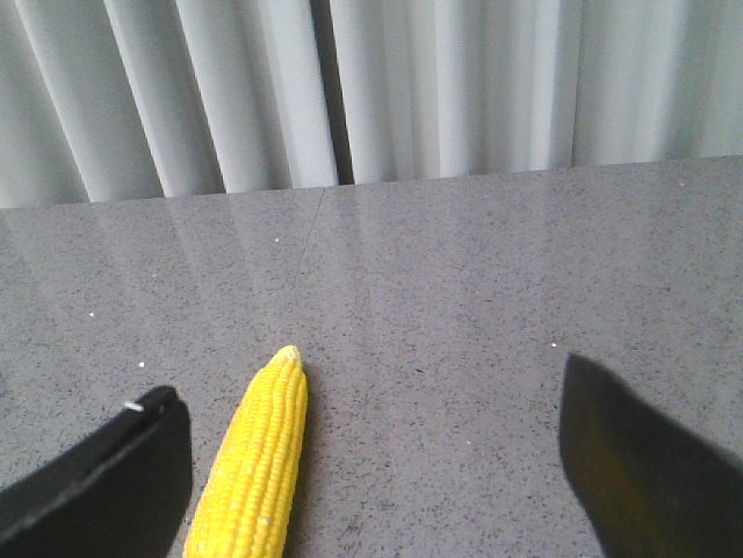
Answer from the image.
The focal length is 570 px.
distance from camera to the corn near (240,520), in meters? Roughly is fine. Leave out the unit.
0.29
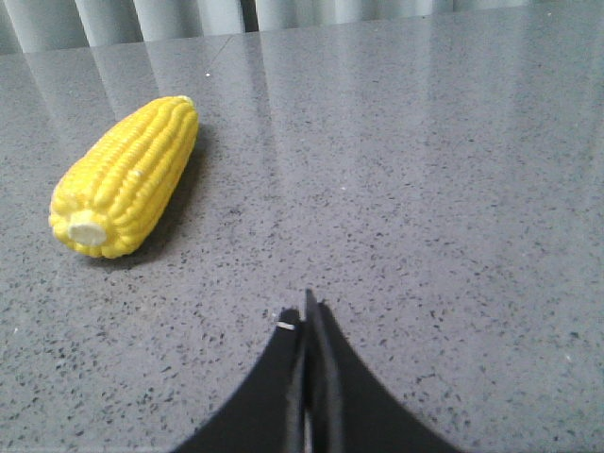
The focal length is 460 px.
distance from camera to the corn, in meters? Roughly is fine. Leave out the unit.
0.22
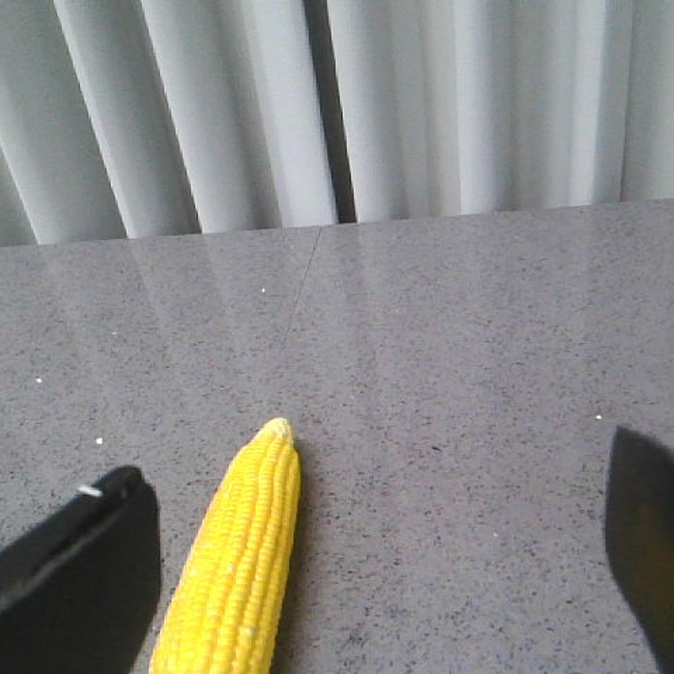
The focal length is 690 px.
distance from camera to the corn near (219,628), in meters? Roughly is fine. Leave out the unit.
0.29
